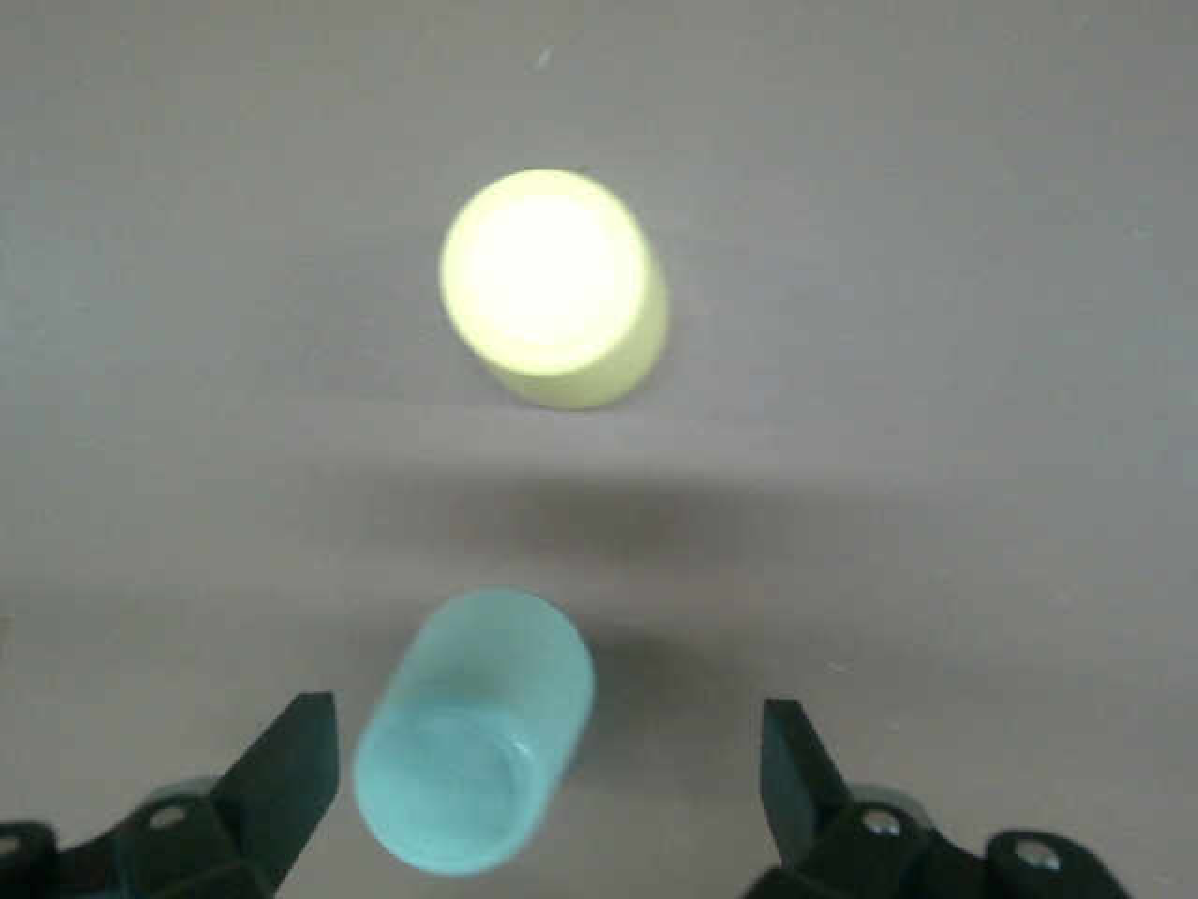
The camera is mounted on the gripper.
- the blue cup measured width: 6 cm
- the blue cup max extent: 10 cm
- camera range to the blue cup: 20 cm
